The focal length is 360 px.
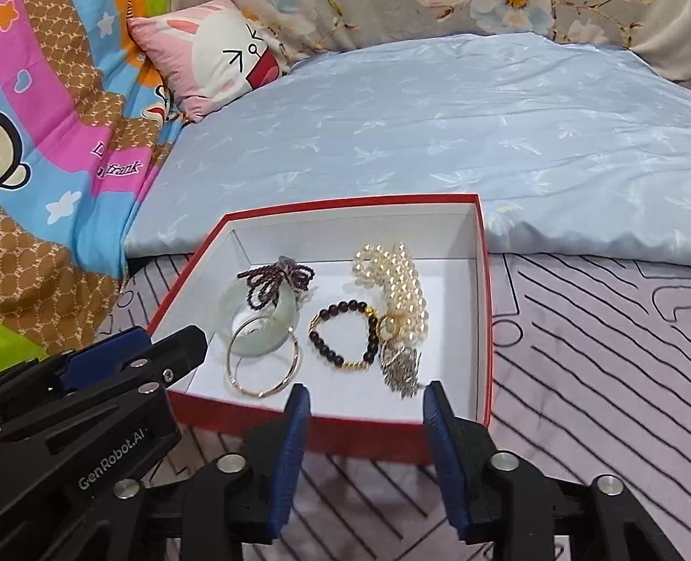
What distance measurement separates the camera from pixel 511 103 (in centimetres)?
47.0

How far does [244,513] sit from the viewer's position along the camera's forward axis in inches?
2.41

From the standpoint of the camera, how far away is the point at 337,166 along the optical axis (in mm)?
404

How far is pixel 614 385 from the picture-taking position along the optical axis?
0.184 m

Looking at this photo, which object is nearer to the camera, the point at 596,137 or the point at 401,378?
the point at 401,378

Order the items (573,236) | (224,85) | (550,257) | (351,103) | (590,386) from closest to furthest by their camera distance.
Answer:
(590,386)
(573,236)
(550,257)
(351,103)
(224,85)

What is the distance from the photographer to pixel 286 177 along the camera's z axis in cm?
40.8

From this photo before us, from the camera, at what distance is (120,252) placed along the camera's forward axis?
0.419 m

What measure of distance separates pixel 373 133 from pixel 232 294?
0.933 ft

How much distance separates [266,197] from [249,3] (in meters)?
0.858

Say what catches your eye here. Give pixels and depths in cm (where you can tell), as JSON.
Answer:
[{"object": "silver chain", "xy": [401, 369]}, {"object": "box", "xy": [352, 203], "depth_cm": 29.3}]

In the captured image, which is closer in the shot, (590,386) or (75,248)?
(590,386)

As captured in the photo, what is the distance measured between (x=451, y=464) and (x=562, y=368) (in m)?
0.175

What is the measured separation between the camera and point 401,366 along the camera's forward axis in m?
0.238

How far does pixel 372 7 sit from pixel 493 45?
1.105 ft

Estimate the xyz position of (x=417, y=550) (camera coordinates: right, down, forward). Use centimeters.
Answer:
(3.7, 14.4, 15.2)

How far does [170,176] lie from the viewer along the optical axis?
528 millimetres

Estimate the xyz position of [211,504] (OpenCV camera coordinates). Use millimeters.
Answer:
(-28, 45, 61)
